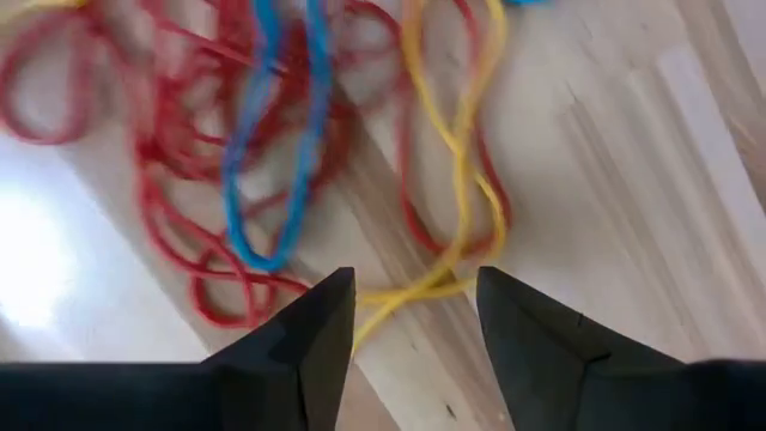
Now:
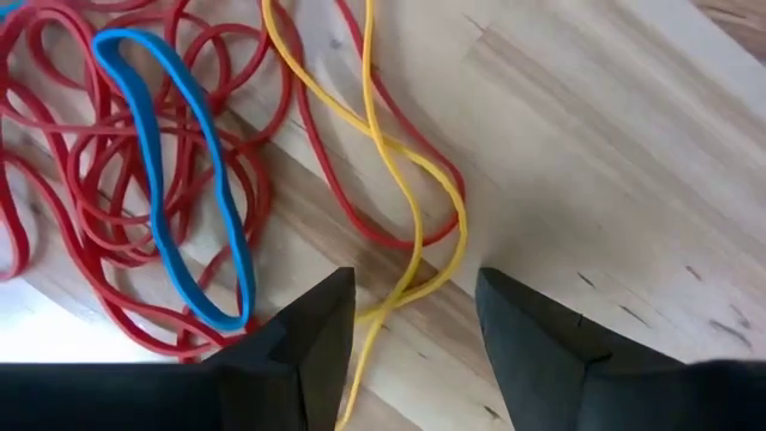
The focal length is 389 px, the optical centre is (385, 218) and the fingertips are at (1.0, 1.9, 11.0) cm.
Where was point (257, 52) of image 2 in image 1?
[386, 39]
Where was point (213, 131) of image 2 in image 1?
[323, 93]
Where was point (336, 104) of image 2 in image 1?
[434, 112]
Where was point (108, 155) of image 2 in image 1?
[206, 71]
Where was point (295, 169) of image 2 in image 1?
[371, 149]
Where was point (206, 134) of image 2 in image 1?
[314, 93]
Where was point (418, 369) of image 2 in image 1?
[405, 357]
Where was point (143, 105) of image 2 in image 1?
[271, 45]
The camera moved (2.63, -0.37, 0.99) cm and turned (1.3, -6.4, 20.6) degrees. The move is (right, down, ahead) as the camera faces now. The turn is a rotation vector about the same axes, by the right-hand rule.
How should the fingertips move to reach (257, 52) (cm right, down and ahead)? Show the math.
Same point in image 1: (386, 39)
Lens distortion: small
Without the rotation = (386, 39) rotated by (-1.3, 6.4, -20.6) degrees = (368, 53)
Shift in x = 368 - 257 = 111 px
Pixels from centre = 368 - 385 = -17 px
Depth = (focal length * move right - pixels from centre * move ahead) / shift = (389 * 2.63 - (-17) * 0.99) / 111 = (1023.07 - (-16.83)) / 111 = 1039.9 / 111 = 9.4 cm
Right of the camera = (x - centre x) * depth / focal length = (257 - 385) * 9.4 / 389 = -3.1 cm
Down from the camera = (y - centre y) * depth / focal length = (52 - 218) * 9.4 / 389 = -4.0 cm
Offset = (right, down, depth) - fingertips = (-3.1, -4.0, 9.4) - (1.0, 1.9, 11.0) = (-4.1, -5.9, -1.6) cm
Is that point where the fingertips would close? no
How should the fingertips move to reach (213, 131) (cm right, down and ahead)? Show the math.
Same point in image 1: (323, 93)
Lens distortion: small
Without the rotation = (323, 93) rotated by (-1.3, 6.4, -20.6) degrees = (329, 126)
Shift in x = 329 - 213 = 116 px
Pixels from centre = 329 - 385 = -56 px
Depth = (focal length * move right - pixels from centre * move ahead) / shift = (389 * 2.63 - (-56) * 0.99) / 116 = (1023.07 - (-55.44)) / 116 = 1078.51 / 116 = 9.3 cm
Right of the camera = (x - centre x) * depth / focal length = (213 - 385) * 9.3 / 389 = -4.1 cm
Down from the camera = (y - centre y) * depth / focal length = (131 - 218) * 9.3 / 389 = -2.1 cm
Offset = (right, down, depth) - fingertips = (-4.1, -2.1, 9.3) - (1.0, 1.9, 11.0) = (-5.1, -4.0, -1.7) cm
Is that point where the fingertips would close? no
